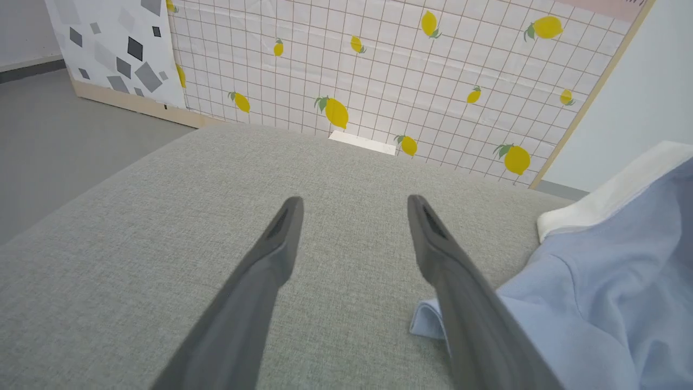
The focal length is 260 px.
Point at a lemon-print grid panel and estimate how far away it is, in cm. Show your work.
Pixel: (406, 71)
Opposite edges: (184, 93), (589, 93)
Apparent size = 589 - 184 = 405 px
Physical size ~ 127.7 cm
Depth = focal length * physical size / apparent size = 260 * 127.7 / 405 = 82.0 cm
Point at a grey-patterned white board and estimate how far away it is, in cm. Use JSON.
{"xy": [108, 49], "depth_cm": 91.6}
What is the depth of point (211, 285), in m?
0.174
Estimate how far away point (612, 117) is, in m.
0.849
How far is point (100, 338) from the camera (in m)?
0.139
